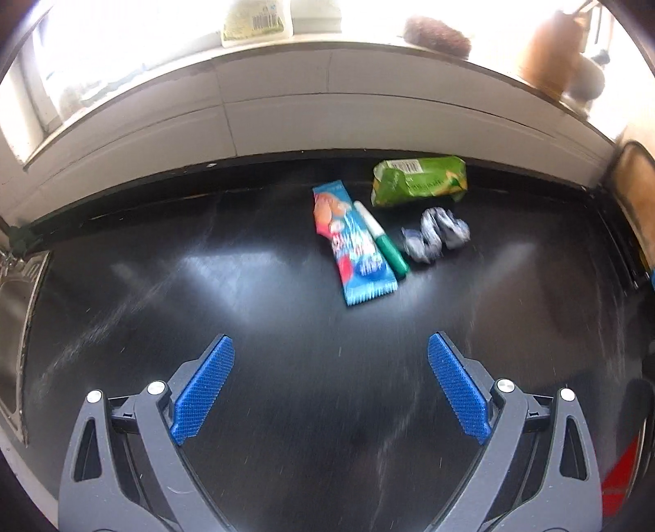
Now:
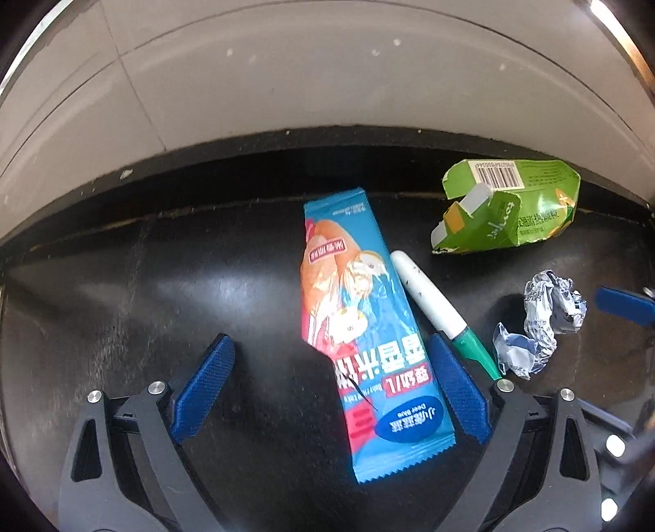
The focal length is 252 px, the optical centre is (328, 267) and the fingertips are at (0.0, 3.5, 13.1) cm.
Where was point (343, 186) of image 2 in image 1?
[332, 178]
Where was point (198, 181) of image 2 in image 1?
[254, 173]
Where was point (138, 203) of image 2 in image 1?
[209, 183]
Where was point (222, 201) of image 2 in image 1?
[265, 185]
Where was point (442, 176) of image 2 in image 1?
[374, 169]
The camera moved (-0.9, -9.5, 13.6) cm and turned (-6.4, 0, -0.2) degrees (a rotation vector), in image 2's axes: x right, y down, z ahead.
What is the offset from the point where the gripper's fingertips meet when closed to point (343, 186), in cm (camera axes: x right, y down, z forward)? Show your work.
Same point in image 1: (332, 178)
Lens distortion: too large to triangulate
Estimated depth ~ 15.3 cm
Right of the camera ~ 0.9 cm
Down from the camera ~ -5.1 cm
From the fingertips = (right, down, depth) - fingertips = (0.9, -5.1, 15.3) - (0.0, 3.5, 13.1) = (0.9, -8.6, 2.2) cm
Would closing now pinch that exact spot? no
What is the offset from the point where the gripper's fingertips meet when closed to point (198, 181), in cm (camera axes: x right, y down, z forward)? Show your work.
Same point in image 1: (254, 173)
Lens distortion: too large to triangulate
Estimated depth ~ 13.7 cm
Right of the camera ~ -8.2 cm
Down from the camera ~ -5.4 cm
From the fingertips = (right, down, depth) - fingertips = (-8.2, -5.4, 13.7) - (0.0, 3.5, 13.1) = (-8.2, -8.9, 0.6) cm
Would closing now pinch that exact spot? no
